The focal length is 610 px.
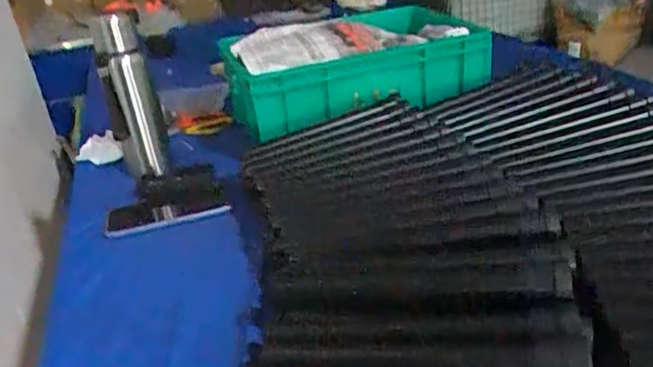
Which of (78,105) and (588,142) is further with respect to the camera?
(78,105)

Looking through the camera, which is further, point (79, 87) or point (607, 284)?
point (79, 87)

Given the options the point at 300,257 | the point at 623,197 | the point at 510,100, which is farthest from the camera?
the point at 510,100

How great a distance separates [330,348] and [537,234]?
0.204 metres

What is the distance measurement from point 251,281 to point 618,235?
39.0 cm

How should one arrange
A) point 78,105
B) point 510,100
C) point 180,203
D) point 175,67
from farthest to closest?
point 78,105, point 175,67, point 180,203, point 510,100

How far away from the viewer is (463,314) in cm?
45.2

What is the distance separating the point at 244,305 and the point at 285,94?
0.970 feet

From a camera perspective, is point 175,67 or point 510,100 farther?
point 175,67

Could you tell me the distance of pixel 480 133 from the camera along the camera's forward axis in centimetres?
76.2

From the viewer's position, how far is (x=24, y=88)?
1.639m

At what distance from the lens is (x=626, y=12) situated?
2.329 metres

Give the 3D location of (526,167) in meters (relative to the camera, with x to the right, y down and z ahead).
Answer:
(0.221, -0.017, 0.660)

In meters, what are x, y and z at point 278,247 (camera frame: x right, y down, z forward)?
(-0.054, 0.072, 0.682)

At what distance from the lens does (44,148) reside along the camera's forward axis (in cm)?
162.6

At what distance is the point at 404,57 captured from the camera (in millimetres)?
814

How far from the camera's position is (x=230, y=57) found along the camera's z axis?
0.915 metres

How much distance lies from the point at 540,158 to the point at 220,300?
0.411 m

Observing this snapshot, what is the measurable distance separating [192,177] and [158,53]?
2.197ft

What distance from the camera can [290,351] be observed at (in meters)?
0.486

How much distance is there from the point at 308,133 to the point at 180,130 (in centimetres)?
40.5

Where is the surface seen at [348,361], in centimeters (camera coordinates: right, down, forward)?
(1.7, 13.5, 45.6)

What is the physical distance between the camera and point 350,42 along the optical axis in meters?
0.873
